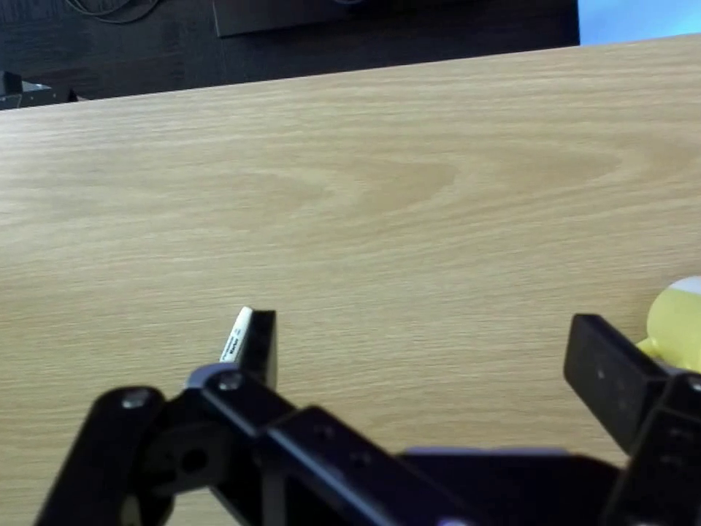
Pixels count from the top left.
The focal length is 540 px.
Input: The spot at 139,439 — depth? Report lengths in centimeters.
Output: 9.4 centimeters
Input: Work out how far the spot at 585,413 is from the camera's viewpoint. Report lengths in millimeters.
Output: 469 millimeters
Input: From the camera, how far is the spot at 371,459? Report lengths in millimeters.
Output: 85 millimeters
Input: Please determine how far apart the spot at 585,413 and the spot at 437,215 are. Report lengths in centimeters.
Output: 21.5 centimeters
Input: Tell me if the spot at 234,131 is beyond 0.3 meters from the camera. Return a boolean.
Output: true
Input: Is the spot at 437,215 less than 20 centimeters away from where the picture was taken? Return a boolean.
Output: false
